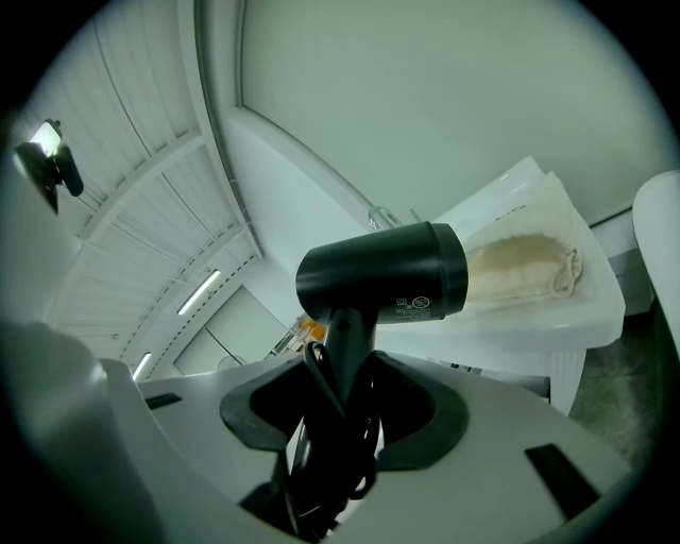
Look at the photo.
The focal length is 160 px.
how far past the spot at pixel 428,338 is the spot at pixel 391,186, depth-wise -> Around 1.6ft, I think.
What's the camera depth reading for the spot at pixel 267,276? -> It's roughly 13.4ft from the lens.
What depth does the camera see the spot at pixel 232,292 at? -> 12.5ft.
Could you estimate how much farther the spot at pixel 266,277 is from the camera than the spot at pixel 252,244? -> Estimated 2.1ft.
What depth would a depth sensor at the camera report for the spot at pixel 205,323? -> The camera is 11.4ft from the spot at pixel 205,323.
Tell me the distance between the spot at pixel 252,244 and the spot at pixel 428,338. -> I get 13.0ft.
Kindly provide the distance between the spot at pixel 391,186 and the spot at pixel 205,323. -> About 16.8ft apart.
